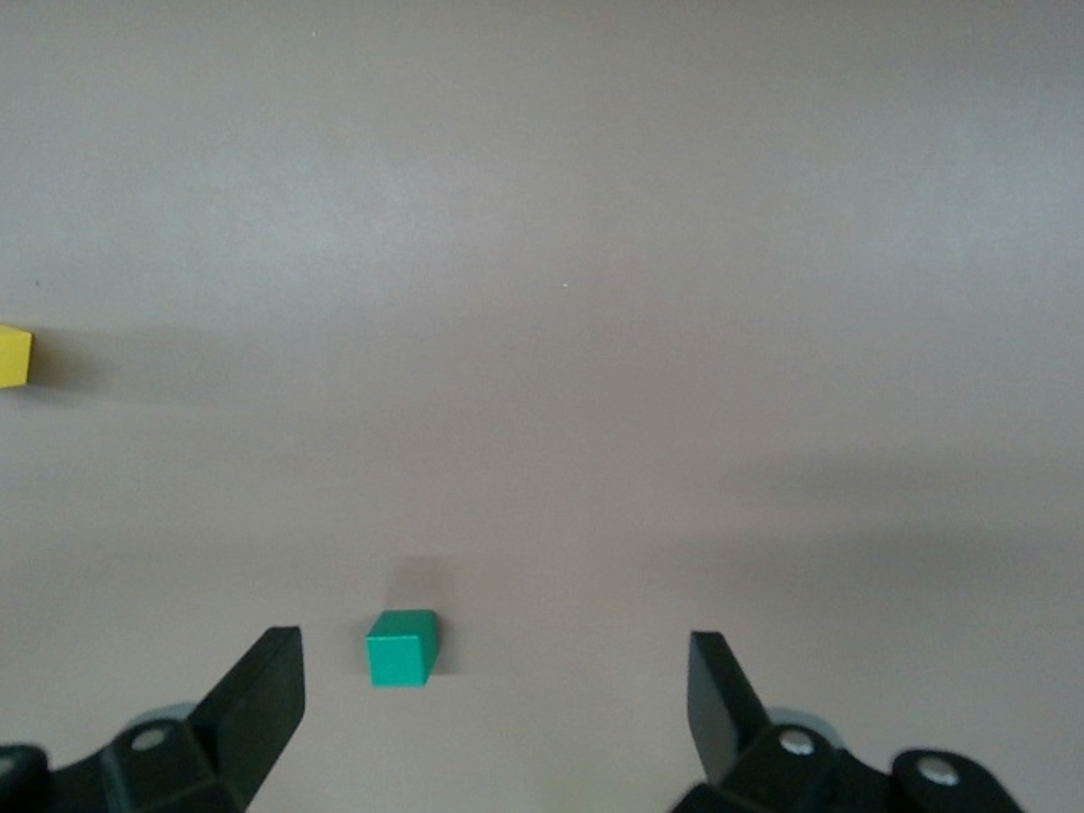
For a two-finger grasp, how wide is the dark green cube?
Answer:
6.5 cm.
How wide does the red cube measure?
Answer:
Not in frame.
